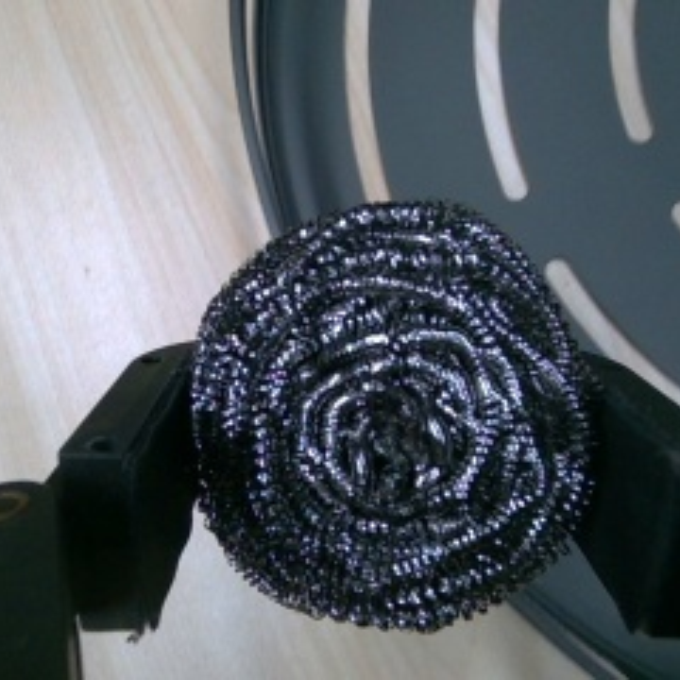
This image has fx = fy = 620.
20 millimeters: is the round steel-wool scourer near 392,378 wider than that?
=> Yes.
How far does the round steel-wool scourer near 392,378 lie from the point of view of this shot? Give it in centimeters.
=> 6.9 centimeters, roughly.
